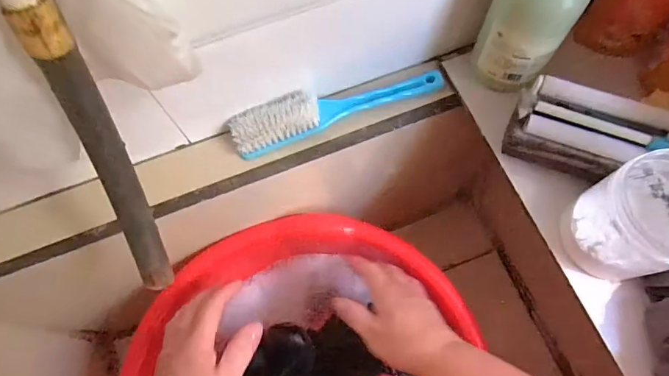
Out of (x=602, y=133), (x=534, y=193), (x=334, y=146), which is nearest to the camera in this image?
(x=602, y=133)

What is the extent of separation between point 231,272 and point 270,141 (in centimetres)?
17.1

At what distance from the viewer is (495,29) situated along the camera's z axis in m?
0.379

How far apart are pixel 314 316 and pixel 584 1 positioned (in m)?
0.429

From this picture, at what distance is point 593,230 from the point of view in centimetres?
33.1

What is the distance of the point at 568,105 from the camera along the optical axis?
0.357 m

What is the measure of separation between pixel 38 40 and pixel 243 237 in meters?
0.310

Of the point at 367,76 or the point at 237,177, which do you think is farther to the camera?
the point at 367,76

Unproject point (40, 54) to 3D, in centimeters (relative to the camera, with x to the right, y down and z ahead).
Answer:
(-14.5, -6.6, 21.2)

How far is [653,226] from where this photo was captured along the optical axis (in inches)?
13.90

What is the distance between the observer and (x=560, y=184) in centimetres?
39.3

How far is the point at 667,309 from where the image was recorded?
0.338 meters

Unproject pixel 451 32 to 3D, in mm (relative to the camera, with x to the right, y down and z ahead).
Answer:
(117, -156, 422)

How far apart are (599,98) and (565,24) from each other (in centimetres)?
6.9

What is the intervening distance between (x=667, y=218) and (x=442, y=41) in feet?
0.852

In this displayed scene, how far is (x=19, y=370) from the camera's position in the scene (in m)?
0.441

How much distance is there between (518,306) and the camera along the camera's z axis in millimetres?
610

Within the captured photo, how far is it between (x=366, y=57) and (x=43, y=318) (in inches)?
17.88

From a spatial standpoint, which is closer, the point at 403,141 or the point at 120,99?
the point at 120,99

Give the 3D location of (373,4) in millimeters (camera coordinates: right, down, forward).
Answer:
(41, -189, 434)

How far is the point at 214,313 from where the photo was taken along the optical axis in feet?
1.290

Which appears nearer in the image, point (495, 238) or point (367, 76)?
point (367, 76)

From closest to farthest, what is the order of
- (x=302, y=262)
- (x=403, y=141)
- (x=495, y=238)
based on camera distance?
(x=403, y=141)
(x=302, y=262)
(x=495, y=238)
